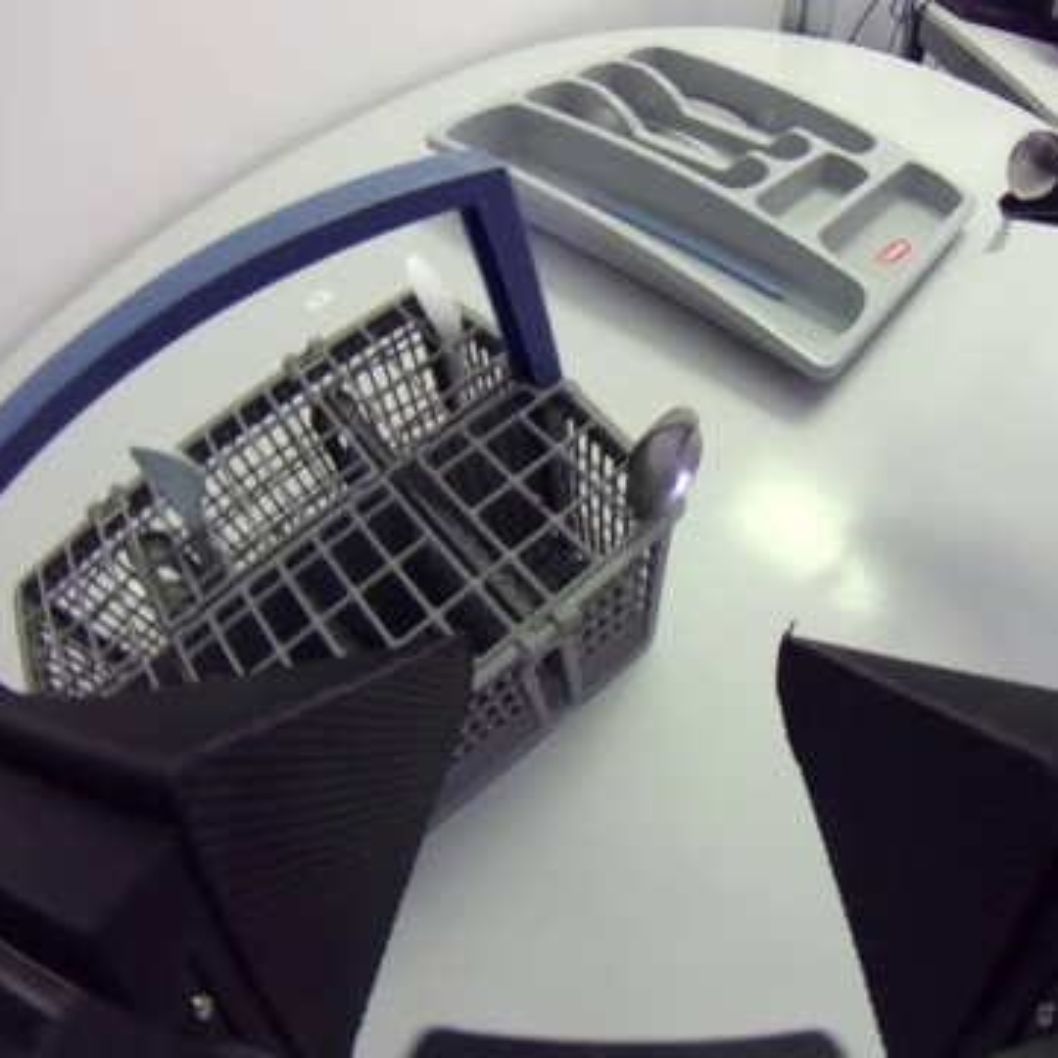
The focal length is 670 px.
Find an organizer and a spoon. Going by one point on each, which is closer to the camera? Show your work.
Organizer: pixel (683, 186), depth ≈ 42.9 cm
Spoon: pixel (662, 465), depth ≈ 18.5 cm
Depths: 18.5 < 42.9
Closer to the camera: spoon
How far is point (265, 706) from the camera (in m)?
0.054
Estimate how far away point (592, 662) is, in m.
0.247
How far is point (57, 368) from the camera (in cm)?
9.8
